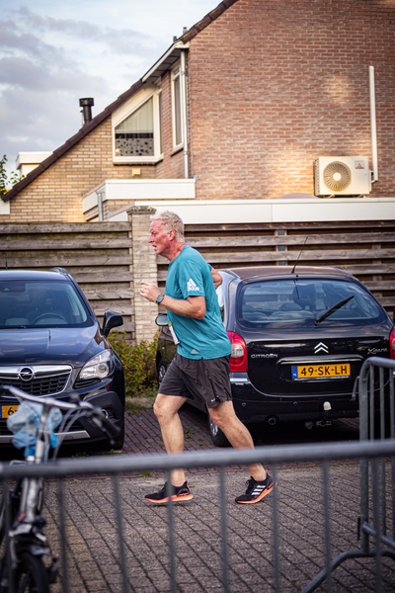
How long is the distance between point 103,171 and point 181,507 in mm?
16320

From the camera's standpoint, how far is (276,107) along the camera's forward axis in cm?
1561

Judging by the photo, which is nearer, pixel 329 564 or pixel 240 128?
pixel 329 564

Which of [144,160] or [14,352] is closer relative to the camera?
[14,352]

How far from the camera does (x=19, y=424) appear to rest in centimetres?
284

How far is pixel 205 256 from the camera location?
35.1ft

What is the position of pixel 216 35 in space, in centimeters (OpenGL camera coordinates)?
(43, 585, -1517)

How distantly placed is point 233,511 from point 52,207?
16.7 m

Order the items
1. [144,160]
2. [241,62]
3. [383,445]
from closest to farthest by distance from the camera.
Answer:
[383,445] → [241,62] → [144,160]

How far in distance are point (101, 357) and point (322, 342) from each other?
6.79 ft

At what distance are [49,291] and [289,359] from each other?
113 inches

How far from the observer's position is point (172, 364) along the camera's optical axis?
17.0ft

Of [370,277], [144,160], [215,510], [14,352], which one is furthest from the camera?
[144,160]

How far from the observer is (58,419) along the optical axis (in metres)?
2.88

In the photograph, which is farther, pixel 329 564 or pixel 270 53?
pixel 270 53

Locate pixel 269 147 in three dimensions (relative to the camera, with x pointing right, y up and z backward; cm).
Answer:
(165, 342, -1556)

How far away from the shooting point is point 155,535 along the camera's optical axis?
14.5 ft

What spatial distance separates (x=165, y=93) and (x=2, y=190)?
38.4 feet

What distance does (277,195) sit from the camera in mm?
15648

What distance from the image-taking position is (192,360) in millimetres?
4980

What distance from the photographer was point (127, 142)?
1977 centimetres

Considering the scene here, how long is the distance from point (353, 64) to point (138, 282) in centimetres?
884

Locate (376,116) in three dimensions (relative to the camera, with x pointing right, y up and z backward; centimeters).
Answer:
(428, 430, -1617)
